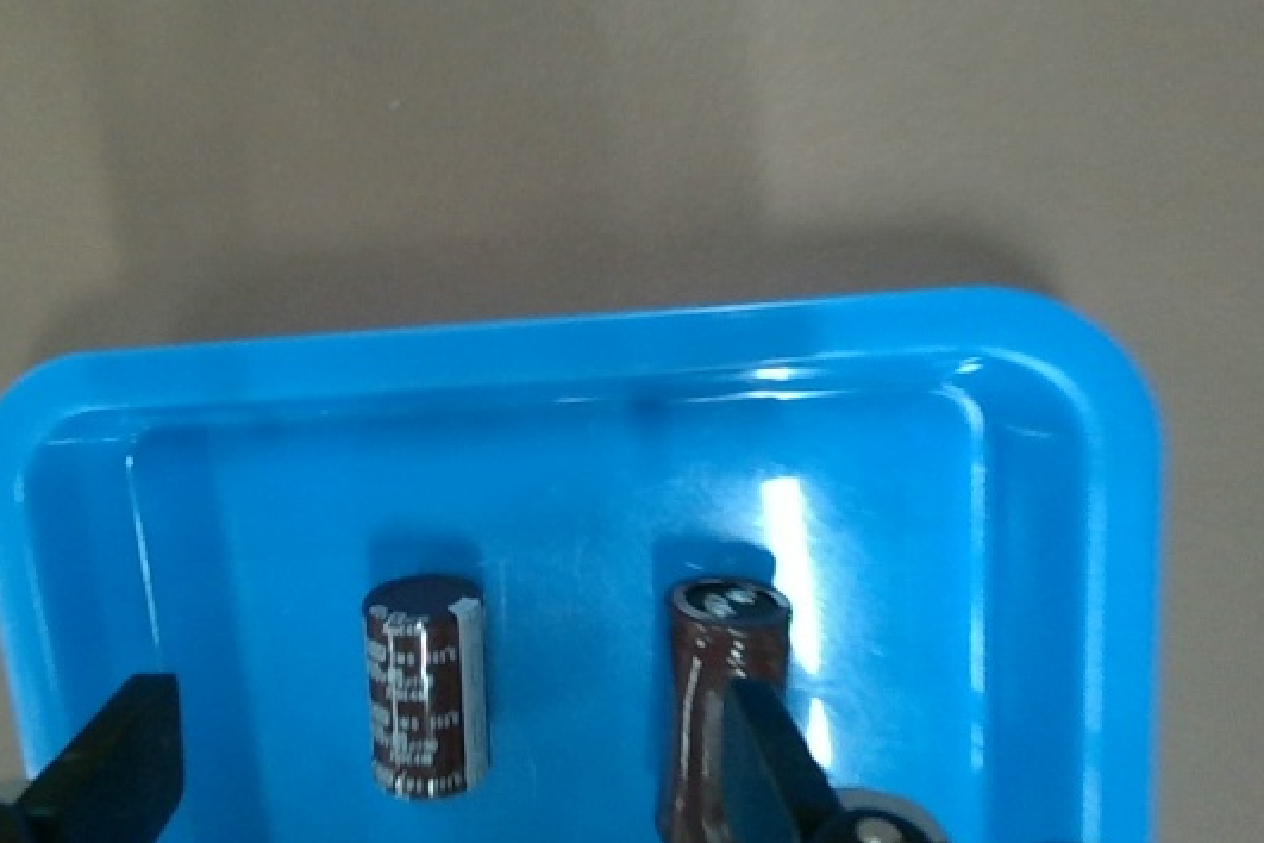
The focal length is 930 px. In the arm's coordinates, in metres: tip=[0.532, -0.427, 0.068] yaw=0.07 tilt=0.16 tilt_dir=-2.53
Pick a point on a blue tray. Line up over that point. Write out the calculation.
Blue tray: pixel (939, 458)
Going straight down, the gripper lands at: (508, 573)
Gap right in the image ~ 0.103 m
Gap up in the image ~ 0.032 m
Image right, in the arm's axes = (cos(yaw), sin(yaw)) = (cos(0.07), sin(0.07)) = (0.998, 0.070)
Image up, in the arm's axes = (-sin(yaw), cos(yaw)) = (-0.070, 0.998)
Move = gap right * image right + gap up * image up = 0.103 * (0.998, 0.070) + 0.032 * (-0.070, 0.998) = (0.101, 0.039) m
New position = tip + move = (0.532, -0.427) + (0.101, 0.039) = (0.633, -0.388) m
Distance to move = sqrt(0.101**2 + 0.039**2) = 0.108 m
Lined up already (within 0.02 m)? 0.108 >= 0.02, so no
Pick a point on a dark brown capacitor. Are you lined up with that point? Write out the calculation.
Dark brown capacitor: pixel (424, 660)
Going straight down, the gripper lands at: (508, 573)
Gap right in the image ~ -0.016 m
Gap up in the image ~ -0.012 m
Image right, in the arm's axes = (cos(yaw), sin(yaw)) = (cos(0.07), sin(0.07)) = (0.998, 0.070)
Image up, in the arm's axes = (-sin(yaw), cos(yaw)) = (-0.070, 0.998)
Move = gap right * image right + gap up * image up = -0.016 * (0.998, 0.070) + (-0.012) * (-0.070, 0.998) = (-0.015, -0.013) m
New position = tip + move = (0.532, -0.427) + (-0.015, -0.013) = (0.517, -0.440) m
Distance to move = sqrt((-0.015)**2 + (-0.013)**2) = 0.01985 m
Lined up (within 0.02 m)? 0.01985 < 0.02, so yes
